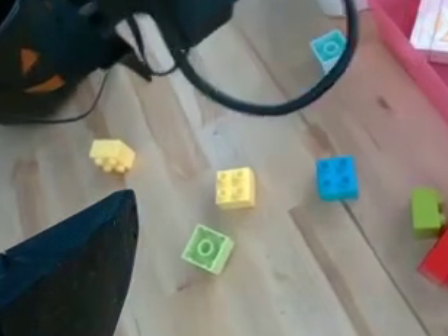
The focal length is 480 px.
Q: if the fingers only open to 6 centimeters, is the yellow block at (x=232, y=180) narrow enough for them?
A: yes
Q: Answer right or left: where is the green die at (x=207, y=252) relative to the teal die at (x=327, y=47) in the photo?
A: left
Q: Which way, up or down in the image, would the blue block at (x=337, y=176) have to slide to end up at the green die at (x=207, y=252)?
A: down
